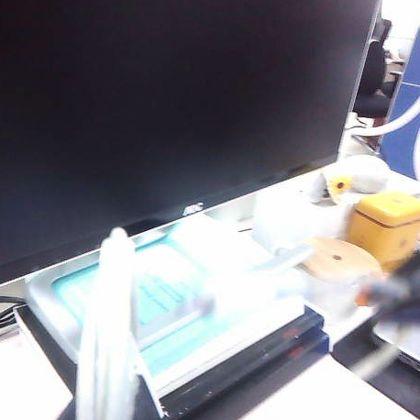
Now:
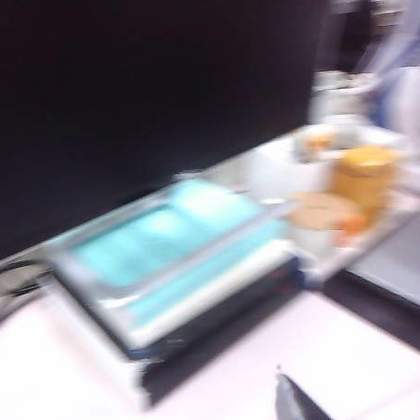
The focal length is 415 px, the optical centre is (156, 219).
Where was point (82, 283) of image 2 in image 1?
[61, 327]
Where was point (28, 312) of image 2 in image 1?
out of view
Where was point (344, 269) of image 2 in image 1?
[359, 328]
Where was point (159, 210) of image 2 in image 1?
[156, 245]
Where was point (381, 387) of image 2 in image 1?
out of view
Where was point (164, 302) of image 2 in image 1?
[158, 359]
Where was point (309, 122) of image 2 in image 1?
[328, 162]
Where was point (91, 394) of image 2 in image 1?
out of view
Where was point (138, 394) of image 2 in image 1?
out of view
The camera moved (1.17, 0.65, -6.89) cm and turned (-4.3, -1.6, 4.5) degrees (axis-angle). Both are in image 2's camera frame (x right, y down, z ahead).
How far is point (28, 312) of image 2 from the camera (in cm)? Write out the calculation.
Same point in image 1: out of view, so can't triangulate
Depth ~ 55.7 cm
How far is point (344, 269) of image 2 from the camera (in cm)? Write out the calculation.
Same point in image 1: (359, 328)
Lens distortion: small
Corrected for the turn = (359, 328) rotated by (4.3, 1.6, -4.5) degrees = (377, 280)
Shift in x = 377 - 344 = 33 px
Pixels from centre = 377 - 156 = 221 px
Depth = (focal length * move right - pixels from centre * move ahead) / shift = (415 * 1.17 - 221 * (-6.89)) / 33 = (485.55 - (-1522.69)) / 33 = 2008.24 / 33 = 60.9 cm
